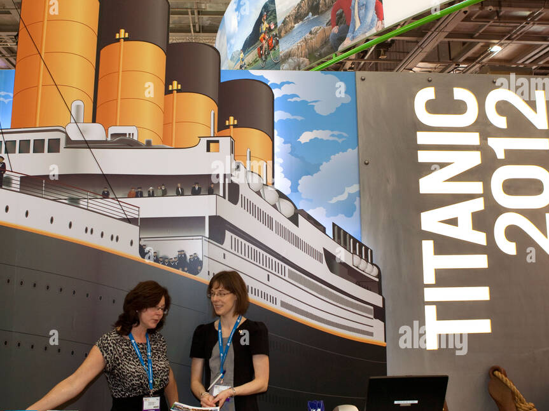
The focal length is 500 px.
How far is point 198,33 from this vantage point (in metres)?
8.58

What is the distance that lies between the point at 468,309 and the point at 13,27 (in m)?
8.41

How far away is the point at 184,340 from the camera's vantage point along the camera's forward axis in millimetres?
3603

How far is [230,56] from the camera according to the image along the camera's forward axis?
216 inches

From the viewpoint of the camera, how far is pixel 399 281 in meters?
4.05

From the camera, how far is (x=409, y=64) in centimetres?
924

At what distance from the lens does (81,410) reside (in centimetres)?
342

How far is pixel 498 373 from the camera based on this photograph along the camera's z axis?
4.01 m

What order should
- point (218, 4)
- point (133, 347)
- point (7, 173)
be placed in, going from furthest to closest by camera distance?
point (218, 4) > point (7, 173) > point (133, 347)

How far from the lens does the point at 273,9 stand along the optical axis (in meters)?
4.88

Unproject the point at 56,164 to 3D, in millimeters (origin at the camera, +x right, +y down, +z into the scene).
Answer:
(-1557, -291, 3517)

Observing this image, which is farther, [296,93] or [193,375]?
[296,93]

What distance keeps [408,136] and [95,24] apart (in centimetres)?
271

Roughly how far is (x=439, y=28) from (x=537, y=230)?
4.87m

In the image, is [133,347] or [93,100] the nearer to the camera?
[133,347]

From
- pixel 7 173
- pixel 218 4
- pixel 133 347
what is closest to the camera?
pixel 133 347

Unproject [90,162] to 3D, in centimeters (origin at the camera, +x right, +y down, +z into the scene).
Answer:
(-133, -31, 356)

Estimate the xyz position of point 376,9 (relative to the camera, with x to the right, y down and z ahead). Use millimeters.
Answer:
(791, -1533, 3984)

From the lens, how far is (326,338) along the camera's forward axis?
3970mm

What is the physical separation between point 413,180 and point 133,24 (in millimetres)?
2619

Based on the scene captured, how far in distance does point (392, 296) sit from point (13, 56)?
9094 millimetres

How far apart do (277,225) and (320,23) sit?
1.84m
